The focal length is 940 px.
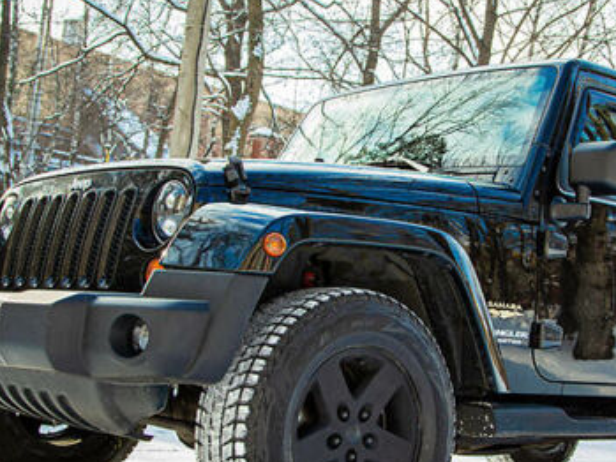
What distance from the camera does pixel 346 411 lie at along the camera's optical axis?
304 centimetres

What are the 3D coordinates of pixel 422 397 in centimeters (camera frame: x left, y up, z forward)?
(-38, -56, 312)

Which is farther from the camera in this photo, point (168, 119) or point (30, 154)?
point (30, 154)

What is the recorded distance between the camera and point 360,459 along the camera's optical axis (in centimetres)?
305

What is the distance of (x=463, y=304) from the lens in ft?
11.0

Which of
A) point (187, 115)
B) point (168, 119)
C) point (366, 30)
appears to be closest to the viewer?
point (187, 115)

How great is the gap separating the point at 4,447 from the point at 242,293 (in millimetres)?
1919

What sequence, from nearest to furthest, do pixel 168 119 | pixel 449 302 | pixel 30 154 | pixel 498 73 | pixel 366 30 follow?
pixel 449 302 < pixel 498 73 < pixel 366 30 < pixel 168 119 < pixel 30 154

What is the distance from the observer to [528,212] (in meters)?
3.70

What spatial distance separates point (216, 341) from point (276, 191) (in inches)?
24.5

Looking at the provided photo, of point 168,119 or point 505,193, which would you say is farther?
point 168,119

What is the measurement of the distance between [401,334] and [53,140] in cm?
2111

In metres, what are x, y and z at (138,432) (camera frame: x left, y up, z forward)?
(0.53, -0.64, 3.04)

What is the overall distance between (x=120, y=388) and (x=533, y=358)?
1663 mm

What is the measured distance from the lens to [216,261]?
2808mm

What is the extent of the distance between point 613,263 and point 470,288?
101 cm

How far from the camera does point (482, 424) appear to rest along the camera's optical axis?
3.41 metres

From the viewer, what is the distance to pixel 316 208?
318cm

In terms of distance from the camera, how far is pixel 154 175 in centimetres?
321

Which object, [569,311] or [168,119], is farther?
[168,119]

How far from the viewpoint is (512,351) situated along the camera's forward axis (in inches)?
141

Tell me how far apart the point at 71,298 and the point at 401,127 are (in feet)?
6.89

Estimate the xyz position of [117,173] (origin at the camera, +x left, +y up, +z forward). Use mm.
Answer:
(651, 196, 3345)
